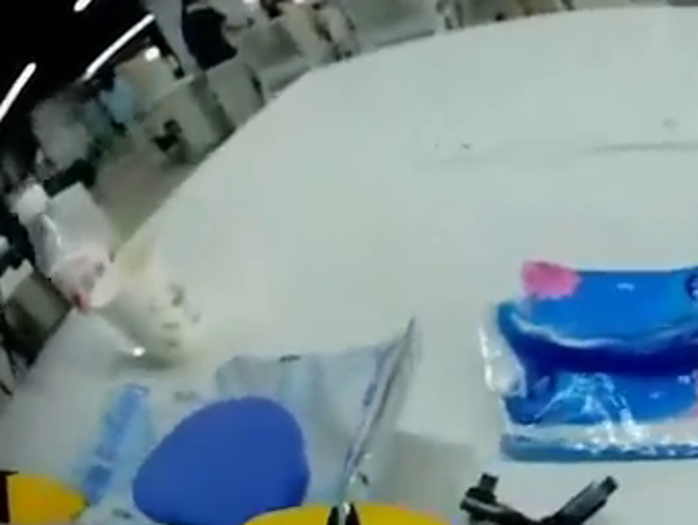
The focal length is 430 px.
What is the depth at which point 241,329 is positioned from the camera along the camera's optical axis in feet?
1.05

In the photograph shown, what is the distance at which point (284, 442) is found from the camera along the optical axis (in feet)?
0.52

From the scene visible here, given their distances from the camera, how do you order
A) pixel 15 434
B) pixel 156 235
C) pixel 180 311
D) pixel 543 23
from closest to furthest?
pixel 180 311 → pixel 15 434 → pixel 156 235 → pixel 543 23

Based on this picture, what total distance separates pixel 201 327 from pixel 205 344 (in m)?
0.02

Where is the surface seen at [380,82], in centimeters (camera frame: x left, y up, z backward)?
(-5.6, 30.8, -69.5)

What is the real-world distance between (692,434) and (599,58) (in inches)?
20.10

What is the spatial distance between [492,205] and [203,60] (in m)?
3.29

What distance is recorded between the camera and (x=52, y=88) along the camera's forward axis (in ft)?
12.77

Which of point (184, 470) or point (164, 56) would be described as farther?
point (164, 56)

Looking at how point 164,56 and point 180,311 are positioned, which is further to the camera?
point 164,56

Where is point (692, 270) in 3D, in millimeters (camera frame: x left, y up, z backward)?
(-193, 0, -187)

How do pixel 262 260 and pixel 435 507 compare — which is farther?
pixel 262 260

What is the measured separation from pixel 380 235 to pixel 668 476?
0.26 metres

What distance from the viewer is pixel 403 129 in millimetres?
489

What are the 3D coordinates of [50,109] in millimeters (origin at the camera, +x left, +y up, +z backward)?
(3449, 1886, -3953)

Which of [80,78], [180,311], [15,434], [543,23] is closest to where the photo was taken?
[180,311]

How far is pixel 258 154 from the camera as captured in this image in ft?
2.15

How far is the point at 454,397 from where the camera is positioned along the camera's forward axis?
8.13 inches

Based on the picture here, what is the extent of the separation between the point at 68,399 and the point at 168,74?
455.7 cm

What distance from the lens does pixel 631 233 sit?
0.764 feet

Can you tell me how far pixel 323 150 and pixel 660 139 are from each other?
0.39m

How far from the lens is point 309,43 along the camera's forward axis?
8.073ft

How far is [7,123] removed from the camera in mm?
3778
